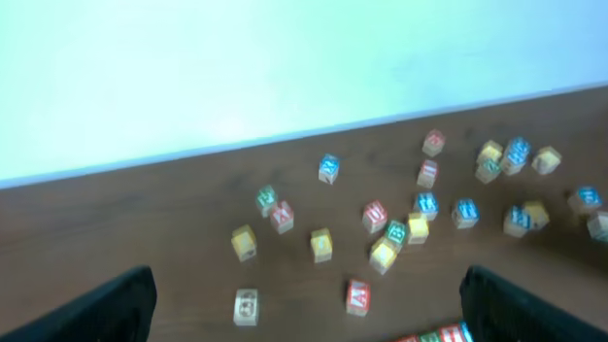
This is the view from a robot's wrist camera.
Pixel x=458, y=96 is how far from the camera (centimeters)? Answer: 74
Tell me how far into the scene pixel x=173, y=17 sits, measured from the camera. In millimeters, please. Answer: 477
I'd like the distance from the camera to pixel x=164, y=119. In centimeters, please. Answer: 61
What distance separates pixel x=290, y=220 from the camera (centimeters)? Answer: 55
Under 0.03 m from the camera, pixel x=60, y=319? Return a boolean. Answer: False
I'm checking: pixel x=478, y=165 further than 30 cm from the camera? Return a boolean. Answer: True
